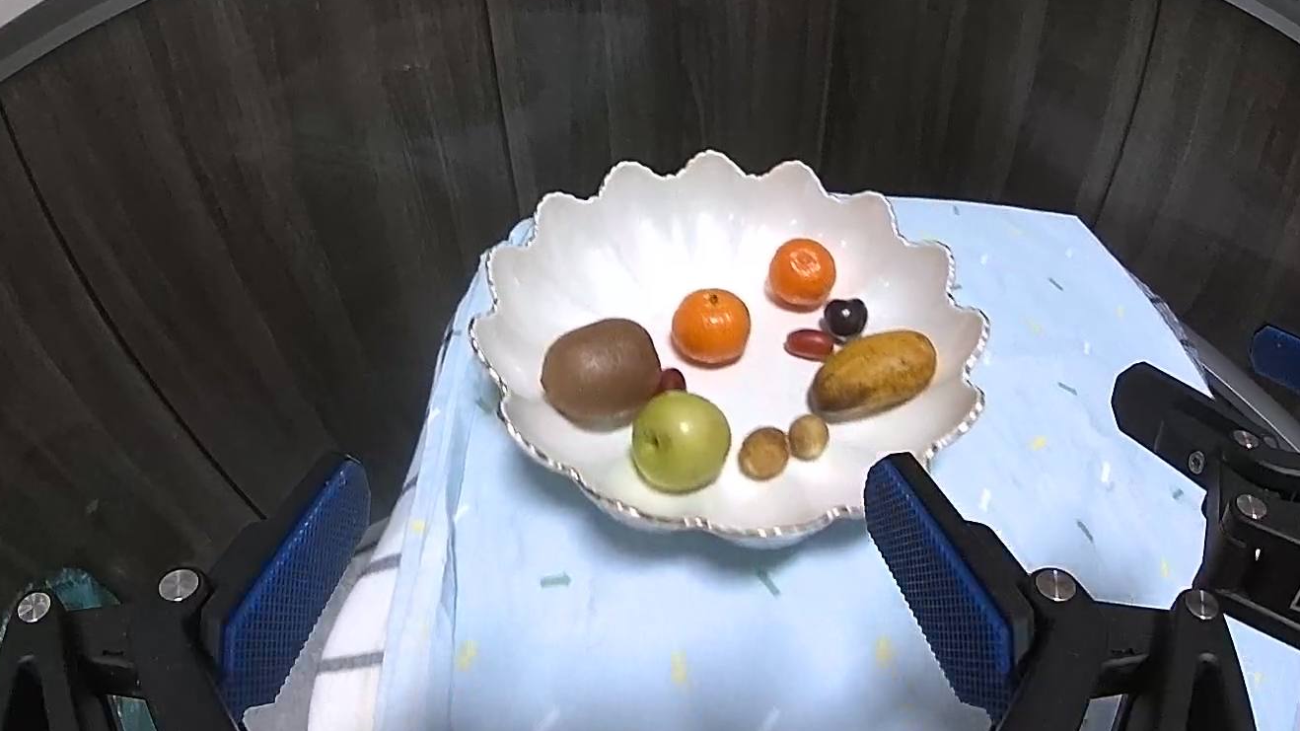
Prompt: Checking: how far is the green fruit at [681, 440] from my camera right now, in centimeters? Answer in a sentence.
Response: The range from the camera to the green fruit at [681, 440] is 27.7 cm.

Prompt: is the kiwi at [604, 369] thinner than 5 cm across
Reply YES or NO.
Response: NO

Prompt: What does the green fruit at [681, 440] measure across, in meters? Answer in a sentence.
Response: The real-world width of the green fruit at [681, 440] is close to 0.048 m.

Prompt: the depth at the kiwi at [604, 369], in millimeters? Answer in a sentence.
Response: The camera is separated from the kiwi at [604, 369] by 306 mm.

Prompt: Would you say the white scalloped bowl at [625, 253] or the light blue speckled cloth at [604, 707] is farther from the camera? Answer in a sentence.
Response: Looking at the white scalloped bowl at [625, 253] and the light blue speckled cloth at [604, 707], the one further back is the white scalloped bowl.

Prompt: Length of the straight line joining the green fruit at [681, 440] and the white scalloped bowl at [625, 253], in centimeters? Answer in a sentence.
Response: The actual distance between the green fruit at [681, 440] and the white scalloped bowl at [625, 253] is close to 17.0 cm.

